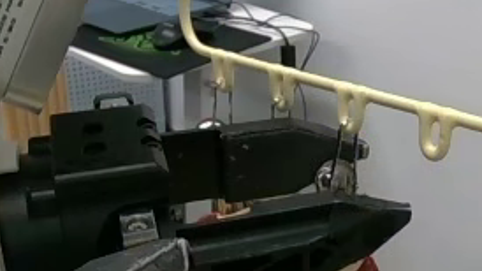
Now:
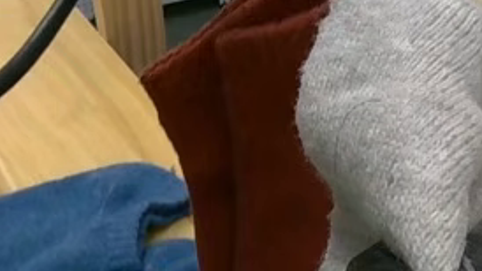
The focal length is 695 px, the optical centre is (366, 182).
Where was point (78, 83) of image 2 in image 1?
out of view
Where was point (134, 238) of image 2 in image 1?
out of view
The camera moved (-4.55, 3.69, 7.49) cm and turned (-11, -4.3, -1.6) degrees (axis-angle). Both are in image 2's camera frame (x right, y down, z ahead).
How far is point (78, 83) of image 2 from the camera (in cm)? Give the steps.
Match in image 1: out of view, so can't triangulate
Depth ≈ 43.9 cm
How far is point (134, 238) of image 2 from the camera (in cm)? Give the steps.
Match in image 1: out of view, so can't triangulate
Depth ≈ 33.2 cm
